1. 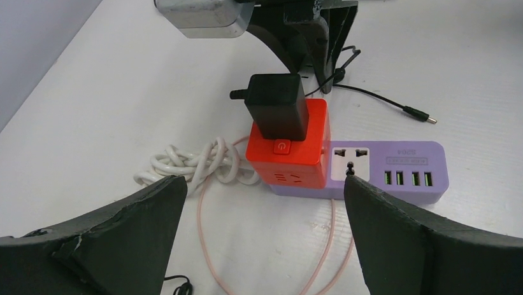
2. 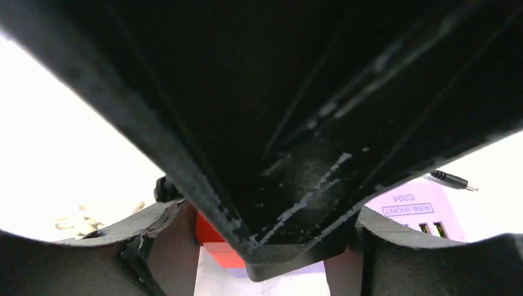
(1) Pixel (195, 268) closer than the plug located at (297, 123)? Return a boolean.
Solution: False
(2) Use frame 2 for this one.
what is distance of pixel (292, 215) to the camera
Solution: 60 mm from the camera.
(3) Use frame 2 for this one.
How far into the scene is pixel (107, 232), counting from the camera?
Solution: Pixel (107, 232) sits about 75 mm away.
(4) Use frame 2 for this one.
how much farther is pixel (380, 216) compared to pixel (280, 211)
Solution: Just about 31 mm.
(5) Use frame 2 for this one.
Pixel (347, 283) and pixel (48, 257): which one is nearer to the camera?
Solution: Going with pixel (48, 257).
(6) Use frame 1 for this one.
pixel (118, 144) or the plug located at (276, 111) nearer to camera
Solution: That would be the plug located at (276, 111).
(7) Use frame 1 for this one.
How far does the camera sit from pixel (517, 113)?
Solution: Around 265 mm.
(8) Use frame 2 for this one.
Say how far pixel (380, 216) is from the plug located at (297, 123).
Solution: About 63 mm apart.
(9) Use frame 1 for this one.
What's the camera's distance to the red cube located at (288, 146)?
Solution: I'd say 206 mm.
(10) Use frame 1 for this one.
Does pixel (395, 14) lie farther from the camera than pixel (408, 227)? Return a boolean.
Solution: True
